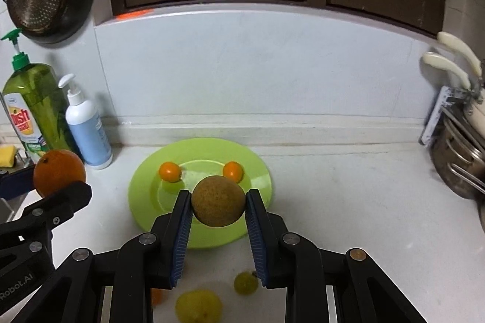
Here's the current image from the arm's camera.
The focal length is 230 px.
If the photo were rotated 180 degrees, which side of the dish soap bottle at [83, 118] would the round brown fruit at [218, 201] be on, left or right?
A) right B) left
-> B
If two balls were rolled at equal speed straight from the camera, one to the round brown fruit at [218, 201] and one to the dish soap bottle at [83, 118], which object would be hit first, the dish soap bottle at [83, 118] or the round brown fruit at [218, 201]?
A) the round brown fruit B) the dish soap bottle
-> A
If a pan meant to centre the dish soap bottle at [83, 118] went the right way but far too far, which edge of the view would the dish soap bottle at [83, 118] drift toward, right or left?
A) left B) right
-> B
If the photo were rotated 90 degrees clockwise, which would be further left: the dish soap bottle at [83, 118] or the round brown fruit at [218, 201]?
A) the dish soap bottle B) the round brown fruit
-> B
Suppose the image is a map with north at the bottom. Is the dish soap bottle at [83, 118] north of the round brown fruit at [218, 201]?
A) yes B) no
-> B
